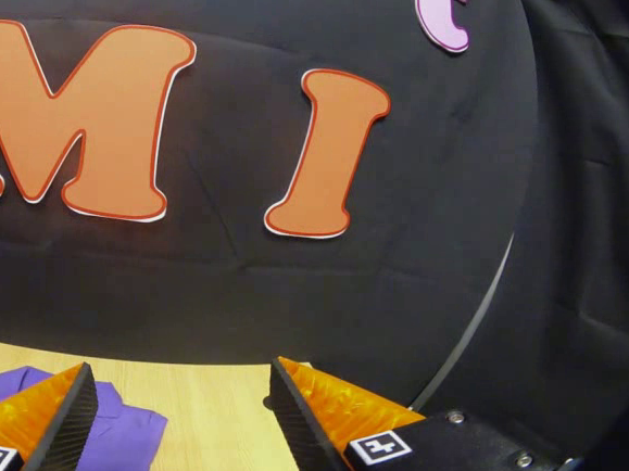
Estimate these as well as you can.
Distance of point (x=13, y=65) from the lens? Use cm. Just the number.
Answer:
26.2
am i right that point (x=202, y=234) is further from camera than point (x=25, y=94)
Return a boolean.
Answer:
true
distance camera point (x=110, y=272)
Use cm. Just the number.
Answer:
47.6
need distance point (x=130, y=135) to point (x=253, y=264)
Use cm. Just the number.
Answer:
30.8
Estimate how far from the lens point (x=253, y=264) is. Use cm. Just the number.
Answer:
57.8
Estimate how far from the lens point (x=130, y=135) is. Use cm. Just the number.
Answer:
38.2
How far away does point (x=12, y=192) sit from the point where this was shot? Use cm. Just the number.
Answer:
33.8
